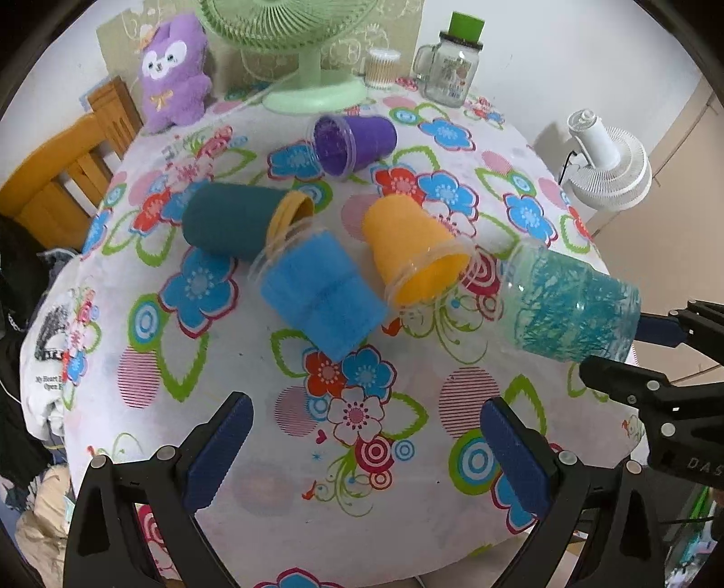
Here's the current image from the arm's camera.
From which side of the photo should a sideways-moving cover start so that the blue cup at pixel (305, 274) stays visible longer than the yellow cup at pixel (421, 258), left or right?

right

A tray lid slides in from the camera's right side. Which is hidden last: the blue cup at pixel (305, 274) or the yellow cup at pixel (421, 258)?

the blue cup

If a printer prints this photo starting from its top edge, which of the blue cup at pixel (305, 274) or the purple cup at pixel (348, 144) gets printed first?

the purple cup

